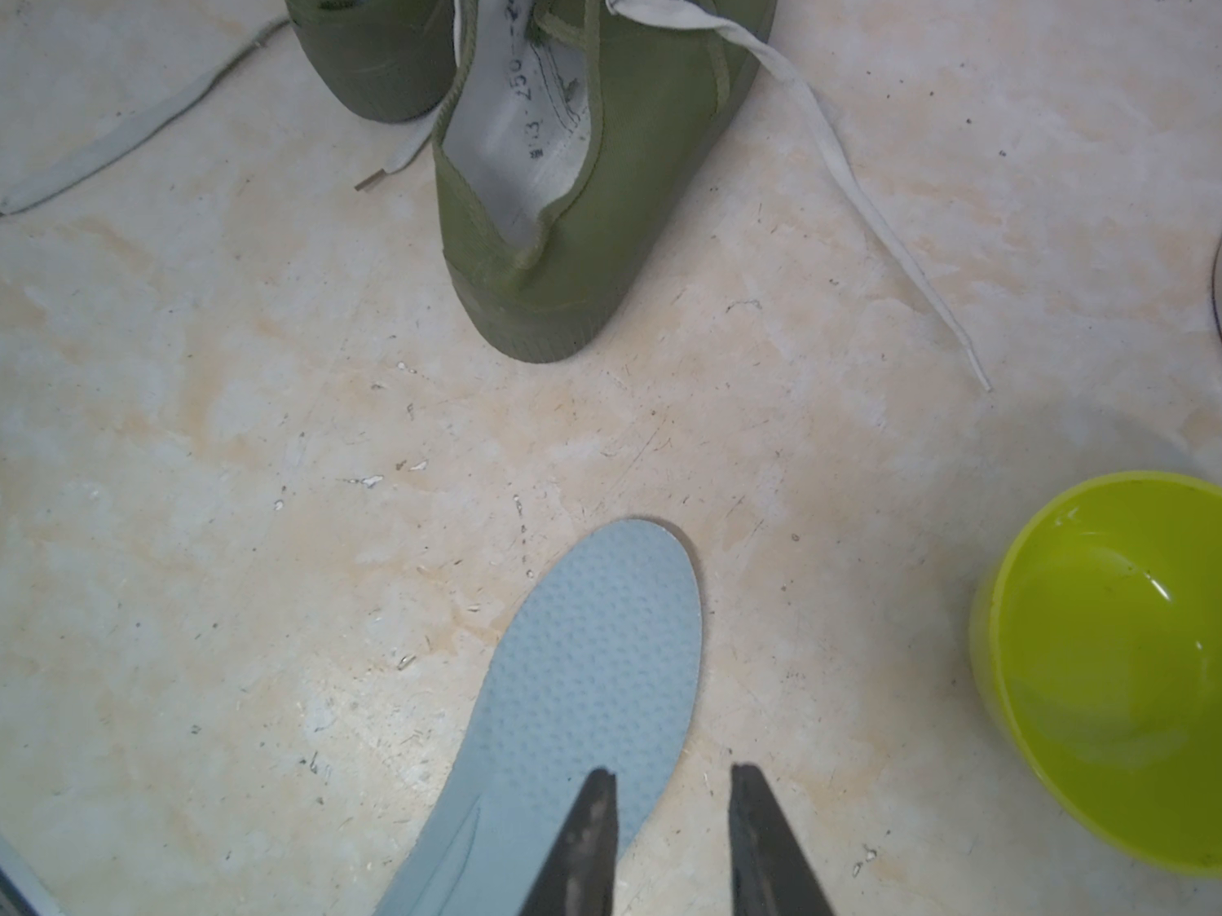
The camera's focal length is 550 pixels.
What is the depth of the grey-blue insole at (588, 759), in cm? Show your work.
Actual size ≈ 7.8 cm
Edge pixels: (474, 706), (661, 793)
Size in pixels = √((661 − 474)² + (793 − 706)²) = 206 px
Depth = focal length × actual size ÷ size in pixels = 550 × 7.8 ÷ 206 = 20.8 cm
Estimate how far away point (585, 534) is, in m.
0.235
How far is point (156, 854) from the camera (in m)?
0.215
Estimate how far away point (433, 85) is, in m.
0.276
